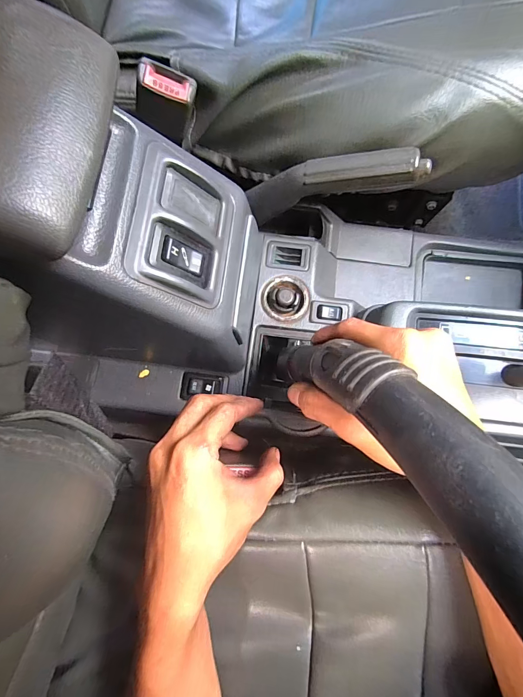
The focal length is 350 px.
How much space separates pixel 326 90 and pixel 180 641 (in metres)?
0.405

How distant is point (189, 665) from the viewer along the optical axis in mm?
207

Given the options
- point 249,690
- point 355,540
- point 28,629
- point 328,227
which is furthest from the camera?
point 328,227

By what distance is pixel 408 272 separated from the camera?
420 millimetres

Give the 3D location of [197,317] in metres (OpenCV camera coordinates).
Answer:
(-0.044, -0.021, 0.243)

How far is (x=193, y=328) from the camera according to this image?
9.62 inches

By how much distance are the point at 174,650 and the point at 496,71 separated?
0.452m

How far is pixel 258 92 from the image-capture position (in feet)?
1.027

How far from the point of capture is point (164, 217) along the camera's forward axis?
0.224m

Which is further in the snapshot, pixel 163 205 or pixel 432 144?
pixel 432 144

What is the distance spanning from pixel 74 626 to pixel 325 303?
35.4 cm

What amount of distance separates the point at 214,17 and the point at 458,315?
1.285 feet

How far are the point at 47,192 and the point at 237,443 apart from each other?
204 mm

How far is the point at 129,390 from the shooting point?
35.5 cm

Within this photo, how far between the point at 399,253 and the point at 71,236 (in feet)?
1.218

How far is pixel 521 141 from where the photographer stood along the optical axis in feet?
0.995

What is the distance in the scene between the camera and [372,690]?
0.235 m

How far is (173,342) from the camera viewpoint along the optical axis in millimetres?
355

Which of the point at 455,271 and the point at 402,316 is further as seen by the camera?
the point at 455,271

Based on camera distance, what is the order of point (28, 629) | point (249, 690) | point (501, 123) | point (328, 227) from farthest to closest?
1. point (328, 227)
2. point (501, 123)
3. point (249, 690)
4. point (28, 629)

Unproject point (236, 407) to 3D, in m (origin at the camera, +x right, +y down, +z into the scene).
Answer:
(-0.017, 0.040, 0.238)

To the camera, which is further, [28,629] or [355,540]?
[355,540]

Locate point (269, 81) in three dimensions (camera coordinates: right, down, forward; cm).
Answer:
(0.7, -23.3, 31.0)
